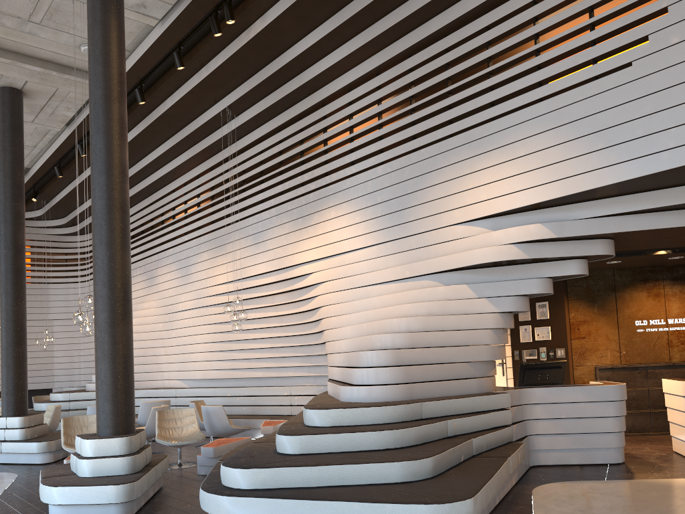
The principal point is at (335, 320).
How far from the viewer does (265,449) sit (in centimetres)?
553

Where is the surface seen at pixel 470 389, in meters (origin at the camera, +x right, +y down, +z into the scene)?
(1.47, 0.74, 6.43)

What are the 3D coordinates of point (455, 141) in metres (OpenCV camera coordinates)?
(1.42, -2.11, 6.96)

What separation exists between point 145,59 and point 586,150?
256 inches

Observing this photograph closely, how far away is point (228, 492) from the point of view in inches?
180

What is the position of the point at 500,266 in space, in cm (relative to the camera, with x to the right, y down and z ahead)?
(192, -64, 686)

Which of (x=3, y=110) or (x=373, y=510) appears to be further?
(x=3, y=110)

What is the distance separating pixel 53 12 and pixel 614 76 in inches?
276

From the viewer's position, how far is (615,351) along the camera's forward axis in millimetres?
8925

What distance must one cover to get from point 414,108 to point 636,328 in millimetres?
4733

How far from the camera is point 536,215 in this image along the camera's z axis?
6415 mm

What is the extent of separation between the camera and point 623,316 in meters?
8.94

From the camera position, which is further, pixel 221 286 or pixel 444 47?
pixel 221 286

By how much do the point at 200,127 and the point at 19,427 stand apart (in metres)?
5.83

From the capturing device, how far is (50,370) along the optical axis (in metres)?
17.0

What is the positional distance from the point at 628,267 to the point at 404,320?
435 centimetres

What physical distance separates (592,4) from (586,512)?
476 centimetres

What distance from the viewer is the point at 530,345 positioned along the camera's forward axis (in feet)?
30.9

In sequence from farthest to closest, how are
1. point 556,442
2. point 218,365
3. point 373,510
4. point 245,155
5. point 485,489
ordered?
point 218,365, point 245,155, point 556,442, point 485,489, point 373,510

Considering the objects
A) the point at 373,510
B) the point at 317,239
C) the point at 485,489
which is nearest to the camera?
the point at 373,510

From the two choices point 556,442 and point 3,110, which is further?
point 3,110

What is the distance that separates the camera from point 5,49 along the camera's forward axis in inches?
342

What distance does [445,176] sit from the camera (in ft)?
23.2
